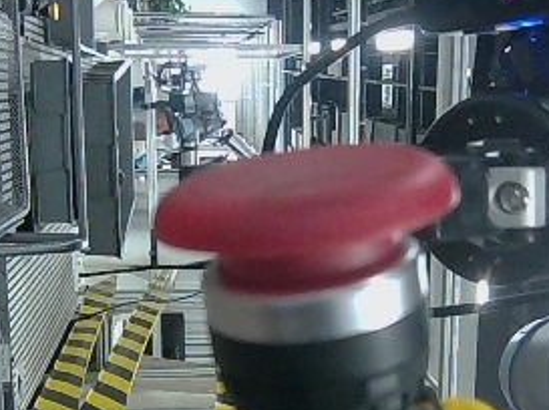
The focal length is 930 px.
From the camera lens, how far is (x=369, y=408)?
0.113 metres

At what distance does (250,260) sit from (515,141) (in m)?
0.216

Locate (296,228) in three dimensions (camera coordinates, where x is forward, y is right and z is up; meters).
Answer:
(0.110, 0.003, -0.003)

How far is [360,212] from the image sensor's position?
0.365ft

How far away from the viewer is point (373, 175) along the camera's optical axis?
0.390ft

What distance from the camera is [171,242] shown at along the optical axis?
0.393 feet

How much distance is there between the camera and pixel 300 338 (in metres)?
0.109

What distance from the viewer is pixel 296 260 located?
0.363 feet

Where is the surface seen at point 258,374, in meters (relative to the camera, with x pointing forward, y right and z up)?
(0.113, -0.002, -0.021)

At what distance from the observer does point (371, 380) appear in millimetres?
111

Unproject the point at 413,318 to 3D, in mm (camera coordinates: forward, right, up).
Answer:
(116, 17, -14)

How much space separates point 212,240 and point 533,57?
0.827ft

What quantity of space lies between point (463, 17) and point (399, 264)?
26.1 centimetres

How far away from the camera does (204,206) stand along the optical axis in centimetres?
11.7

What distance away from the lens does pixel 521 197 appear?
0.914 ft
